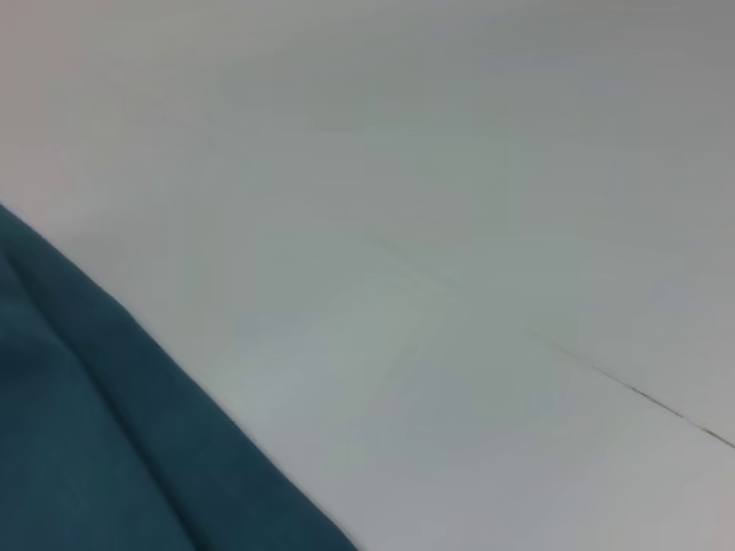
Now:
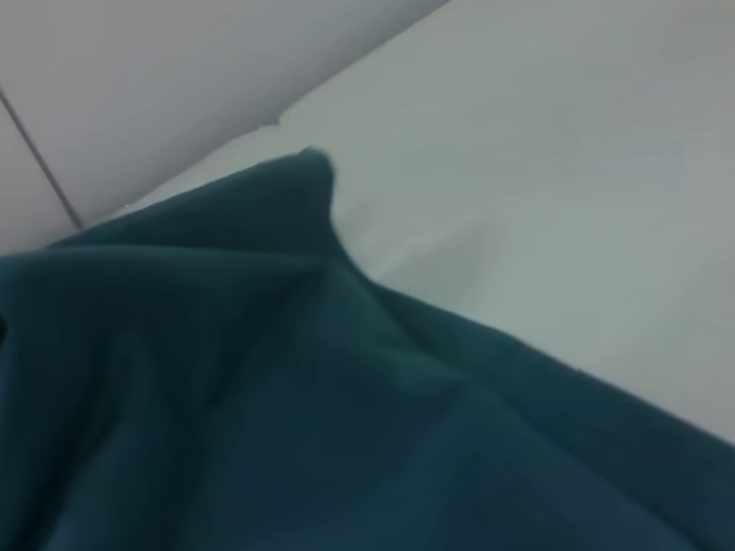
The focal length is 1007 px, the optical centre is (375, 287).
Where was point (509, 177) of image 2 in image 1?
[190, 145]
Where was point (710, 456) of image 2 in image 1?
[261, 478]
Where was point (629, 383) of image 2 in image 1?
[219, 389]
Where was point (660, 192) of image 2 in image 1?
[319, 208]
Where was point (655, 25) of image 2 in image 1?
[376, 41]
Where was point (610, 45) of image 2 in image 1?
[331, 45]
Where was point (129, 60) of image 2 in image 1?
out of view
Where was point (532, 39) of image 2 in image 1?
[264, 10]
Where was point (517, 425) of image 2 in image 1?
[98, 405]
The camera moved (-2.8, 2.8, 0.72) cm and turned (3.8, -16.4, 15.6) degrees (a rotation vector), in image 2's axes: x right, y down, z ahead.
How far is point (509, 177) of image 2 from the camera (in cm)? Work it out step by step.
Same point in image 1: (190, 145)
Lens distortion: small
Corrected for the turn = (190, 145) rotated by (-3.8, 16.4, -15.6) degrees = (456, 229)
Parallax in x = 456 - 509 = -53 px
Pixels from centre = 456 - 375 = 81 px
Depth = (focal length * move right - pixels from centre * move ahead) / parallax = (1007 * (-2.8) - 81 * 0.72) / (-53) = (-2819.6 - 58.32) / (-53) = -2877.92 / (-53) = 54.3 cm
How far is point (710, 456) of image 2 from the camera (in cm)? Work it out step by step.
Same point in image 1: (261, 478)
Lens distortion: small
Corrected for the turn = (261, 478) rotated by (-3.8, 16.4, -15.6) degrees = (616, 536)
Parallax in x = 616 - 710 = -94 px
Pixels from centre = 616 - 375 = 241 px
Depth = (focal length * move right - pixels from centre * move ahead) / parallax = (1007 * (-2.8) - 241 * 0.72) / (-94) = (-2819.6 - 173.52) / (-94) = -2993.12 / (-94) = 31.8 cm
